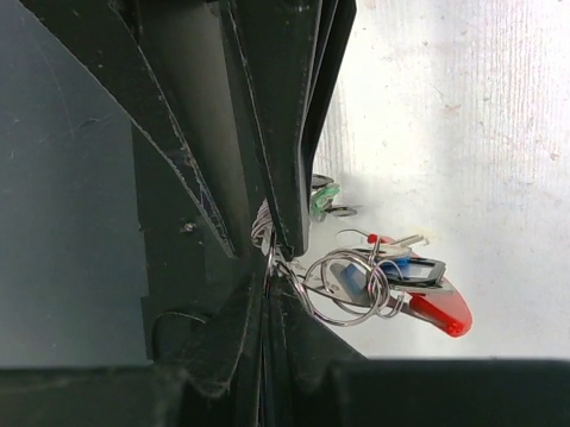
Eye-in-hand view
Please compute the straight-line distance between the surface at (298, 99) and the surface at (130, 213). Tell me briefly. 384 millimetres
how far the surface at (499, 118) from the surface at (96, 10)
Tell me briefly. I get 319 millimetres.
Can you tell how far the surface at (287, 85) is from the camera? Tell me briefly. It's 96 millimetres away.
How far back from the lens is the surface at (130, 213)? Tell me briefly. Somewhere near 450 millimetres.
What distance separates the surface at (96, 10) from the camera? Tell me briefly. 84 millimetres, roughly.
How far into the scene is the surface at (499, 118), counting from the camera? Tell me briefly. The depth is 340 millimetres.
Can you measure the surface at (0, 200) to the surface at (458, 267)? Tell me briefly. About 471 millimetres.
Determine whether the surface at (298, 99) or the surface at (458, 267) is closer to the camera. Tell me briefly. The surface at (298, 99), by the look of it.
